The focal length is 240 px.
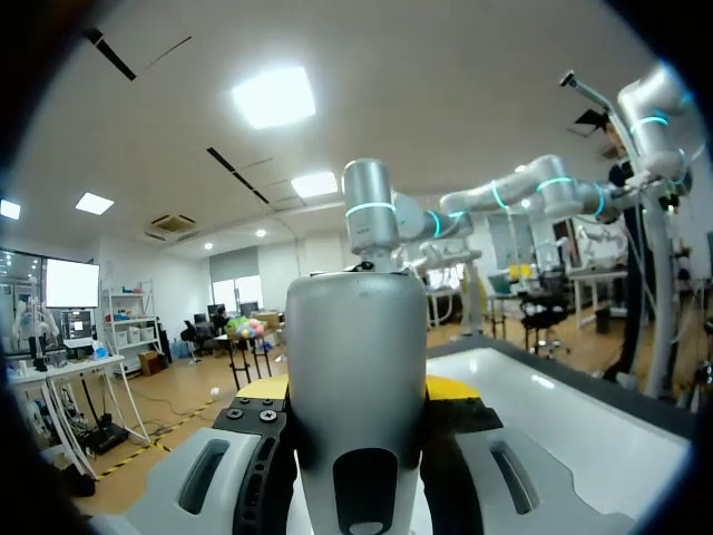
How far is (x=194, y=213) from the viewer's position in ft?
9.957

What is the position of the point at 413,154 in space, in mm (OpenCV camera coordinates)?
(682, -1593, 2763)

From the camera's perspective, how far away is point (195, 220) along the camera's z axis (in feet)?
10.856

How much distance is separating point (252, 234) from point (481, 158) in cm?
444.8

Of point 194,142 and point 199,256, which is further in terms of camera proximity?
point 199,256

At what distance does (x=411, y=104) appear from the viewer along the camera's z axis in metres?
1.795

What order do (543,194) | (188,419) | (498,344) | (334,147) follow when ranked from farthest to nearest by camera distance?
1. (334,147)
2. (188,419)
3. (498,344)
4. (543,194)

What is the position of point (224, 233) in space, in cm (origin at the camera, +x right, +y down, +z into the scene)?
(-270.8, -82.9, 404.5)

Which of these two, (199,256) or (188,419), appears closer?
(188,419)

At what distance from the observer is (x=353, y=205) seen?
1.428ft

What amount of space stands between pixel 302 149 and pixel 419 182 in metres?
2.070

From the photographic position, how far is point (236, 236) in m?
4.385

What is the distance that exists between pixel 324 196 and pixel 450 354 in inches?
144.33

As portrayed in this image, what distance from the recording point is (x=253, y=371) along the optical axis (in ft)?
9.427

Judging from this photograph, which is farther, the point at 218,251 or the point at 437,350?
the point at 218,251

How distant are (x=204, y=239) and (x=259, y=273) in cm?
151.2

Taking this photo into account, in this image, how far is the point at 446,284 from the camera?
400.2cm

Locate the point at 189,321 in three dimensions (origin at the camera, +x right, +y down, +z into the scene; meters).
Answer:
(-3.953, 1.058, 4.309)

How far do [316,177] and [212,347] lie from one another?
4111 millimetres

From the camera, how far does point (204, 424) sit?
4.735 feet

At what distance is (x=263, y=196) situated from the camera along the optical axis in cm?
325.5

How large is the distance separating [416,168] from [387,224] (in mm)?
3215

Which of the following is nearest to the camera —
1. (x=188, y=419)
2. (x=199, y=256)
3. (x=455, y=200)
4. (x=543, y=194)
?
(x=543, y=194)
